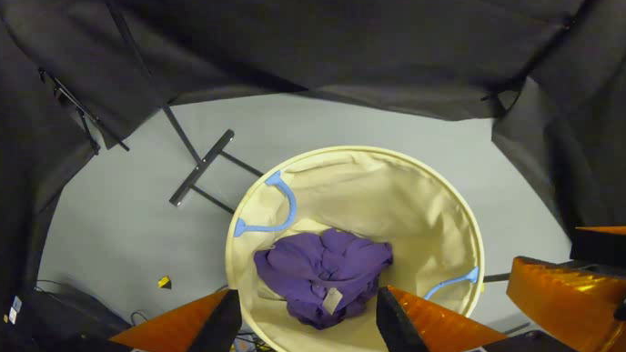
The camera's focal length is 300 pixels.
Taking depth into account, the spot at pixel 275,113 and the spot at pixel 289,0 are 481 millimetres apart.
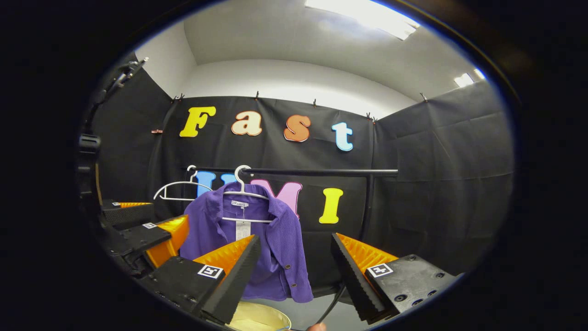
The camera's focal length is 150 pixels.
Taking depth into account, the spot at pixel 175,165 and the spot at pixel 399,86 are 3694 millimetres apart.
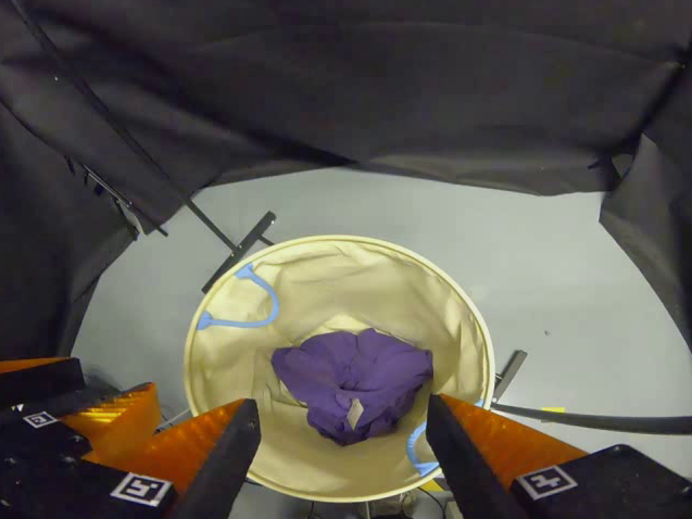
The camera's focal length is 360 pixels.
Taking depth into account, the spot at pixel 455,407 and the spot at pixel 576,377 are 800 millimetres apart.
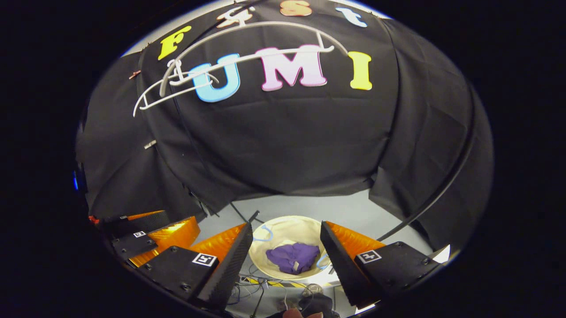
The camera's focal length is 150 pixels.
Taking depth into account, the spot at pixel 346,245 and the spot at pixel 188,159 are 1113 millimetres apart.
